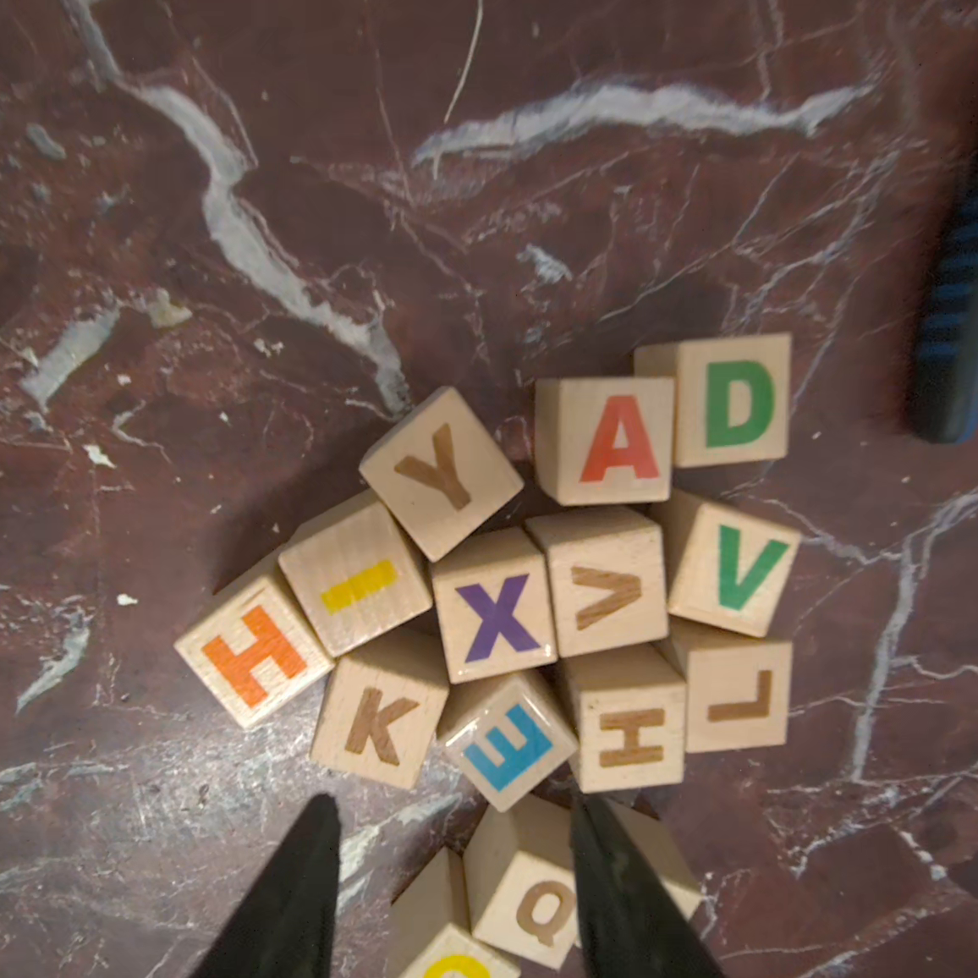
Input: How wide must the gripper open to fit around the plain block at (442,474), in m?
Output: Approximately 0.030 m.
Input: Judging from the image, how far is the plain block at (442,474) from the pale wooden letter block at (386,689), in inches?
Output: Approximately 2.2 in.
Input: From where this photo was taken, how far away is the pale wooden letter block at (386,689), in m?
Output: Approximately 0.150 m.
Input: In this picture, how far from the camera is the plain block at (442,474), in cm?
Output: Approximately 14.1 cm.
